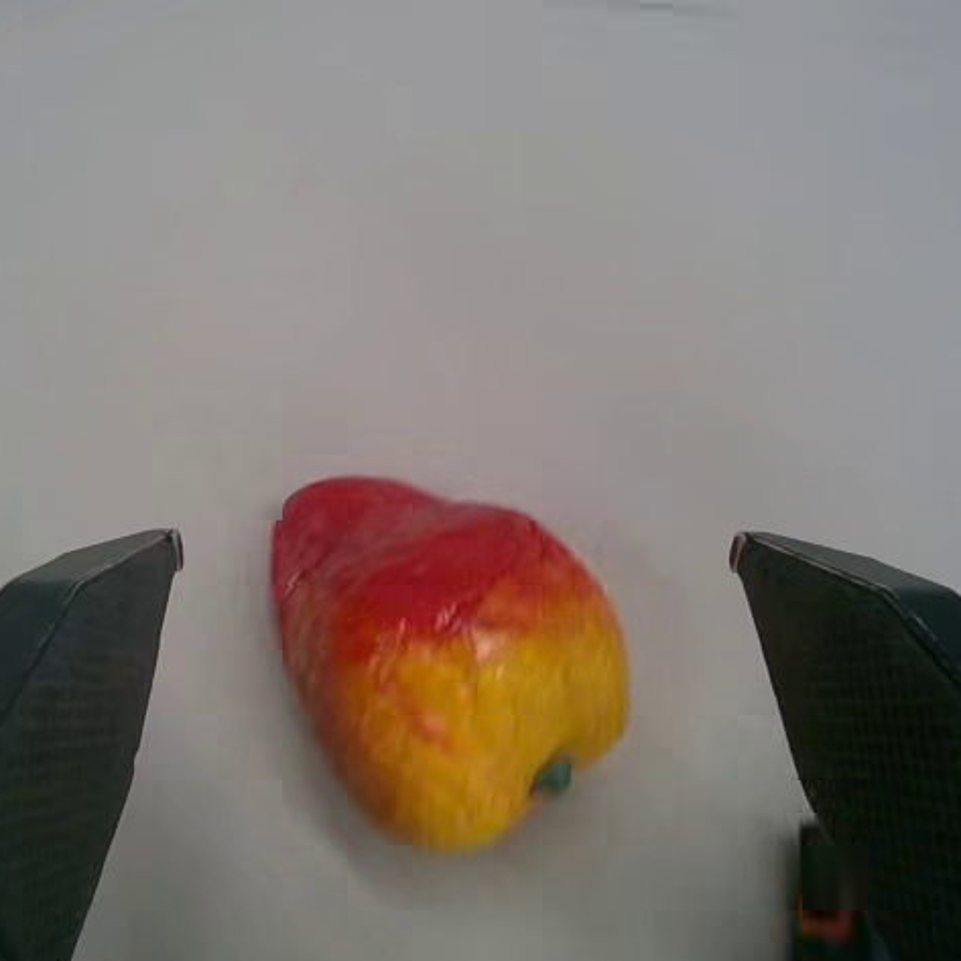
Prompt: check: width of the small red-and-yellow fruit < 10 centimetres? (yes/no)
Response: yes

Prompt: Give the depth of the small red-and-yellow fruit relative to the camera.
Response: 12 centimetres

